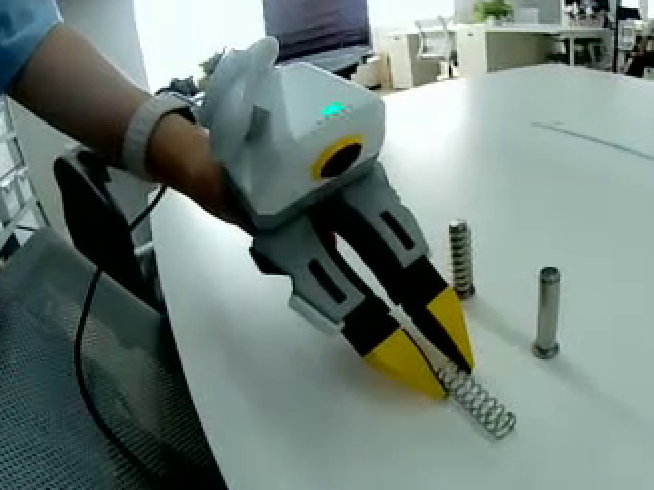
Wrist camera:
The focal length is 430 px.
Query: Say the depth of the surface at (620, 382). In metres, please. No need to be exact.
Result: 0.19
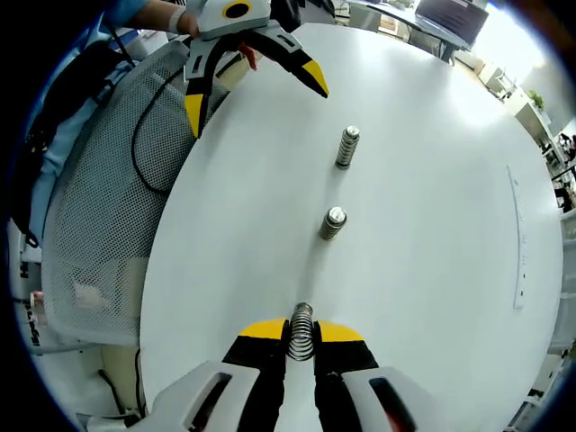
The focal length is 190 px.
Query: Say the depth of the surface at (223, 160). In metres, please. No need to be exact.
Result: 0.21
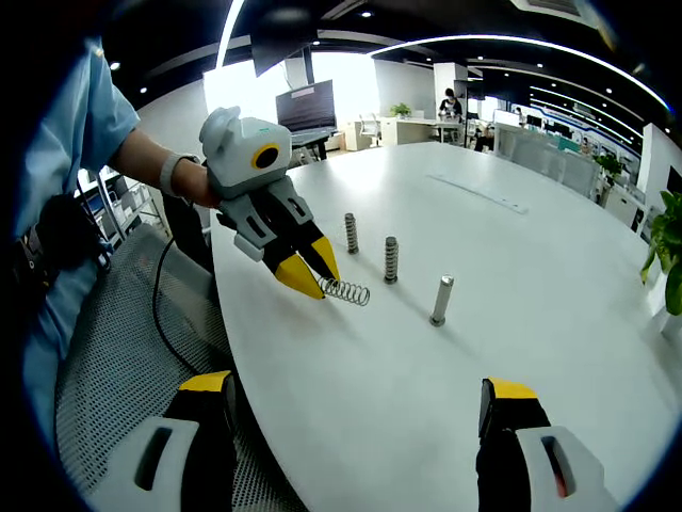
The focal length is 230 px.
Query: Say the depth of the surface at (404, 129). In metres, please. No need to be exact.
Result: 2.98
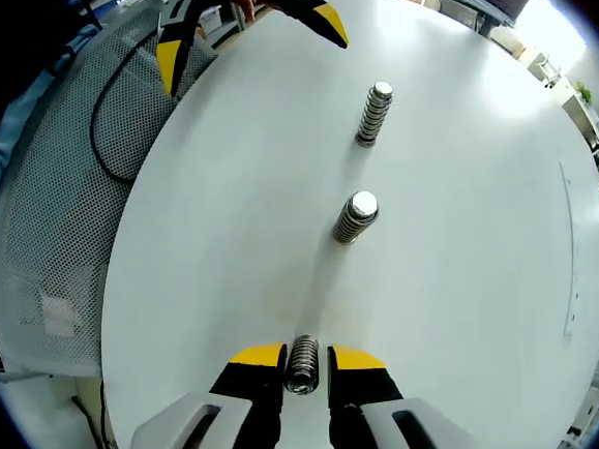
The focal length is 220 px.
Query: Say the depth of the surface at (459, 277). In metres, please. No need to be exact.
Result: 0.13
